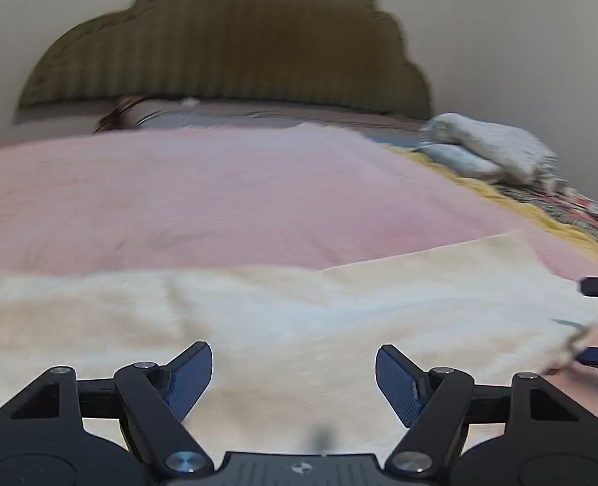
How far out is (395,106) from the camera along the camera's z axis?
6.023 feet

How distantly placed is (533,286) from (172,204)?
15.28 inches

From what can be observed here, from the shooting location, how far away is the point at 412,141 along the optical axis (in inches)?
48.57

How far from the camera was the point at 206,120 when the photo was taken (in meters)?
1.004

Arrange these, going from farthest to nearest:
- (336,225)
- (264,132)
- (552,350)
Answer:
1. (264,132)
2. (336,225)
3. (552,350)

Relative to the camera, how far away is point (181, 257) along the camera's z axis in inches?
11.60

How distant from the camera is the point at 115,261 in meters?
0.271

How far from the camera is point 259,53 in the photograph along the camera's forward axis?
1.363m

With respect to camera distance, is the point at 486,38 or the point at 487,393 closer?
the point at 487,393

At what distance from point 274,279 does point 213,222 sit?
108 mm

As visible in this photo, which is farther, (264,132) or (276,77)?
(276,77)

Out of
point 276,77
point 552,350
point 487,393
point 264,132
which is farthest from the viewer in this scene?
point 276,77

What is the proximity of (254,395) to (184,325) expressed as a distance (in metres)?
0.051

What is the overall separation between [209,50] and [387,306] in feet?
4.233

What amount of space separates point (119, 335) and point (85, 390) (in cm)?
10.3

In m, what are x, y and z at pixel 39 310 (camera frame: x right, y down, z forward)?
(-0.141, 0.035, 0.176)

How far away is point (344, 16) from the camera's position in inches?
58.24

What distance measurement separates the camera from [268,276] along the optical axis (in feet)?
0.951

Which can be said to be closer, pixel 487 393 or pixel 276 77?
pixel 487 393

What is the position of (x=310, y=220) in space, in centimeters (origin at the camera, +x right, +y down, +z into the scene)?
(1.2, -2.3, 40.1)

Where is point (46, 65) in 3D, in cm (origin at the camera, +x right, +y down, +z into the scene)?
(-81.6, -58.5, 97.1)

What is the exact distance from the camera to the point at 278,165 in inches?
21.69

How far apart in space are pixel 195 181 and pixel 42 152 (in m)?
0.262
